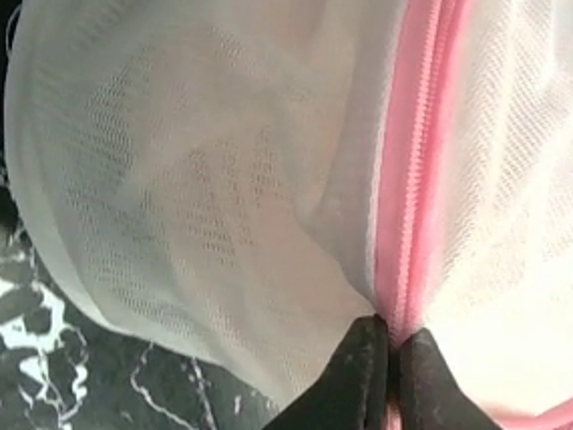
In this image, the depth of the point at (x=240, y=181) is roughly one hundred sixty-two millimetres.
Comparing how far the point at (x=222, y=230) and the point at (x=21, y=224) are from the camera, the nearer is the point at (x=222, y=230).
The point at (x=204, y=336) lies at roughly one hundred eighty-four millimetres from the camera.
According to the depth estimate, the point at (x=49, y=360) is two hundred eighty-one millimetres from the camera.
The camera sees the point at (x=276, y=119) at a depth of one hundred fifty-three millimetres.
